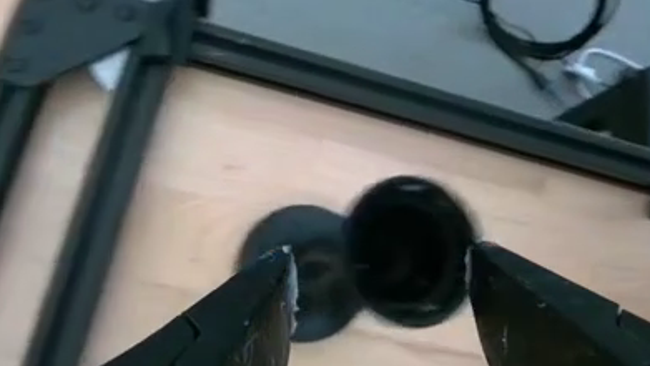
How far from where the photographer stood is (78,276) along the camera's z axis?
24.2cm

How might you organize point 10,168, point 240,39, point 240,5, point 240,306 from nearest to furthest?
point 240,306
point 10,168
point 240,39
point 240,5

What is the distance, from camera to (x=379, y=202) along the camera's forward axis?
0.118 m

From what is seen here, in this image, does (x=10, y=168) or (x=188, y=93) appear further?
(x=188, y=93)

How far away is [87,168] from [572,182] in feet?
0.882

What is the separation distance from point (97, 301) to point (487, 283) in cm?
20.2

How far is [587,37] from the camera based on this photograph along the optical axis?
121.0cm

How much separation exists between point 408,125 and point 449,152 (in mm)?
29

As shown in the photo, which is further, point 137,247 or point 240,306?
point 137,247

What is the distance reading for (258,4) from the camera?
3.962 feet

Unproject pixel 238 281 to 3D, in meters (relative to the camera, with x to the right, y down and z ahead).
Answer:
(-0.014, 0.016, 0.087)

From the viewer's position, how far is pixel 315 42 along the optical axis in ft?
3.981

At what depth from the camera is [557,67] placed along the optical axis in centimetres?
130.2

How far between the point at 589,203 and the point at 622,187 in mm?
27

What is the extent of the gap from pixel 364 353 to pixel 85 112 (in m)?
0.187

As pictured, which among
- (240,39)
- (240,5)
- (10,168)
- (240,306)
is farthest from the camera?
(240,5)

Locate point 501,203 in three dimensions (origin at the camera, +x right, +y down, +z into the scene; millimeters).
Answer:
(101, 12, 309)

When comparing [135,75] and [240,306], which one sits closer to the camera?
[240,306]

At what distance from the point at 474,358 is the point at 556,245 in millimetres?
82

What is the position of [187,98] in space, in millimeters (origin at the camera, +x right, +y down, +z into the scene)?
(-73, -45, 284)

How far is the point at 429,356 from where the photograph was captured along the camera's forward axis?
0.283 m

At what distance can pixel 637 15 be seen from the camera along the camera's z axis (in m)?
1.403

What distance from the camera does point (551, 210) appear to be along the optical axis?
1.032 feet
